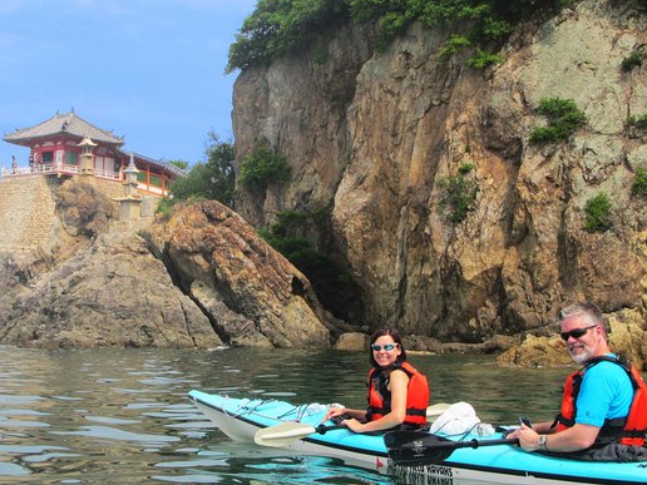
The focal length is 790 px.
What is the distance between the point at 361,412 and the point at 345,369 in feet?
36.8

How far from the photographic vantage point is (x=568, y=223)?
25.5m

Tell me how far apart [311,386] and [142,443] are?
273 inches

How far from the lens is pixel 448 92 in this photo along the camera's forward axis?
3216 centimetres

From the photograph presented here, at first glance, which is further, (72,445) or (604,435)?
(72,445)

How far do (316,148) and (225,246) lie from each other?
389 inches

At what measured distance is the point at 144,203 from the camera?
56226 mm

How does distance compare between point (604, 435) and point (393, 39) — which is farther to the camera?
point (393, 39)

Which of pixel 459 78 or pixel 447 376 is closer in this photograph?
pixel 447 376

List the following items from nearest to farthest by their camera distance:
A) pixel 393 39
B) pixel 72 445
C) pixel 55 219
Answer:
1. pixel 72 445
2. pixel 393 39
3. pixel 55 219

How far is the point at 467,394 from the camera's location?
546 inches

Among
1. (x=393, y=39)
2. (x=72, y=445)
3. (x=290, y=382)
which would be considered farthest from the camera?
(x=393, y=39)

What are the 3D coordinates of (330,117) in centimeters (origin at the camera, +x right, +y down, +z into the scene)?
(34, -642, 4050)

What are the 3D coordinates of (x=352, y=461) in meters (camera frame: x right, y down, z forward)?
(0.29, 2.19, 7.90)

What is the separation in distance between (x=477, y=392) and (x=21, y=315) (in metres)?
26.2

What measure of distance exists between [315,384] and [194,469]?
8539mm

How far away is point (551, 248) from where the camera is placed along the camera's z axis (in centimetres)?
2591

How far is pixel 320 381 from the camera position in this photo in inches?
646

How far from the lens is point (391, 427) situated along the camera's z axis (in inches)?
303

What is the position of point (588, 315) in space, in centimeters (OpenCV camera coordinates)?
(204, 56, 617)

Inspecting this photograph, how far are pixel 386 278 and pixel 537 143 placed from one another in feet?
29.3

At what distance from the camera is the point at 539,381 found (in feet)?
52.4

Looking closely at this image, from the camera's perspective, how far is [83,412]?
36.1ft
